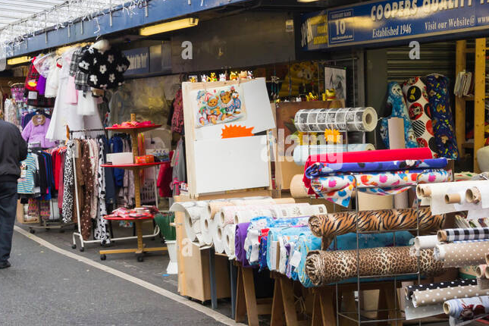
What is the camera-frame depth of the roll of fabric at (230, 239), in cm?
818.4
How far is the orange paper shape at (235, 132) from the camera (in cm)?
993.8
